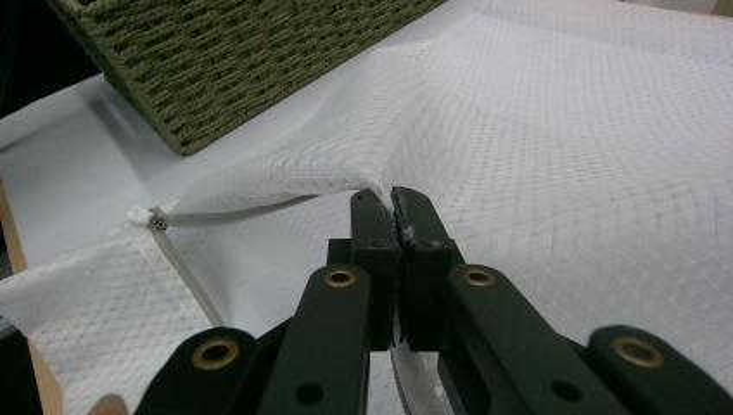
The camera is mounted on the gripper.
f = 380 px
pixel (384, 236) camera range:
8.5 cm.
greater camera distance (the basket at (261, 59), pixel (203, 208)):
The basket at (261, 59).
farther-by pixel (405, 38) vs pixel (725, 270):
20.9 cm.
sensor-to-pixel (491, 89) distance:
30.4 cm.
